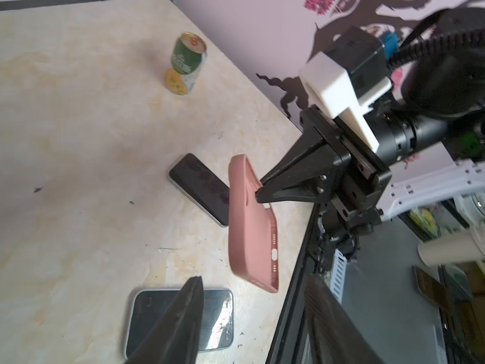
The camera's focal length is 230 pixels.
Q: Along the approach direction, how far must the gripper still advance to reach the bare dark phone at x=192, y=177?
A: 313 millimeters
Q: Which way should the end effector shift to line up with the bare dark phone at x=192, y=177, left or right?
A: Left
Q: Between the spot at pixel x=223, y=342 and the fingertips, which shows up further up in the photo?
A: The fingertips
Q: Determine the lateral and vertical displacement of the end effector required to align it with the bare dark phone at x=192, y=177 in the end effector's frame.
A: 114 millimeters to the left, 131 millimeters down
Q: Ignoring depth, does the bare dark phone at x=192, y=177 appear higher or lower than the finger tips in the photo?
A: Higher
